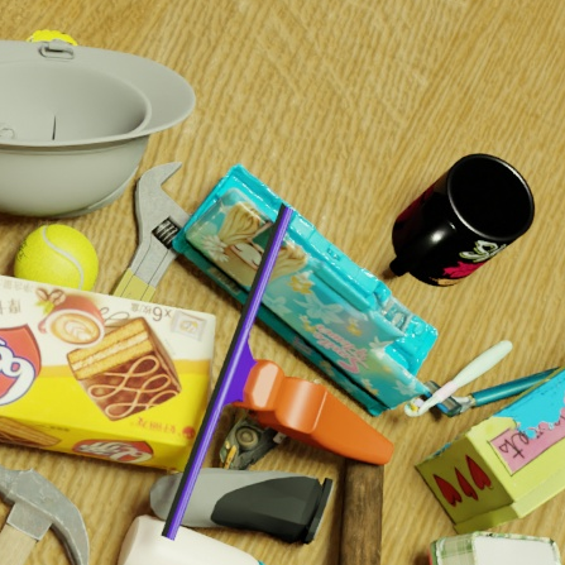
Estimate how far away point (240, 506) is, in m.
0.834
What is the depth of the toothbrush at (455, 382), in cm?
97.4
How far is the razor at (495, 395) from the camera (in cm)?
99.7
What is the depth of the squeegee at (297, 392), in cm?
85.8
